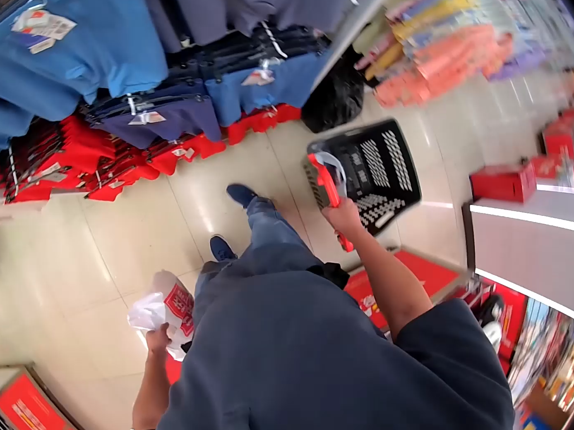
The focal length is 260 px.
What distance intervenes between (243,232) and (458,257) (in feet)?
5.865

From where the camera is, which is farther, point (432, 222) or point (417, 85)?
point (432, 222)

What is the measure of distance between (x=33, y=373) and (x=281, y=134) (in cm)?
275.2

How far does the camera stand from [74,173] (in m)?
0.580

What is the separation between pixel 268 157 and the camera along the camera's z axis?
137.4cm

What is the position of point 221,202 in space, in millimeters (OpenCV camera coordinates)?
(-351, -70, 1334)

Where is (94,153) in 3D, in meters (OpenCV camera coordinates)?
(-0.533, -0.183, 0.552)

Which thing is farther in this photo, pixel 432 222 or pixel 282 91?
pixel 432 222

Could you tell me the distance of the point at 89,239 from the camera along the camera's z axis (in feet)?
3.967

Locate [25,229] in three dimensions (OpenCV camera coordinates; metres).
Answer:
(-1.775, 0.090, 1.046)

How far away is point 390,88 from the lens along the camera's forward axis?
856mm

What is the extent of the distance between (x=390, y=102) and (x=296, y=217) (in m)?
0.803

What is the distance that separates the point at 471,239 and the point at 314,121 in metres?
1.592

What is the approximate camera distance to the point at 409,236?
1.873 meters

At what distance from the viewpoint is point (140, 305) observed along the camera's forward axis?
65.8 cm

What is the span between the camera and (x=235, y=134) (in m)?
1.041

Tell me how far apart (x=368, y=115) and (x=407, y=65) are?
687 millimetres

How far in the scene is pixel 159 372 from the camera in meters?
0.419

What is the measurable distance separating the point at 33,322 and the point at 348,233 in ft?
7.340

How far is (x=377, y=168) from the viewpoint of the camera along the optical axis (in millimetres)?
1272
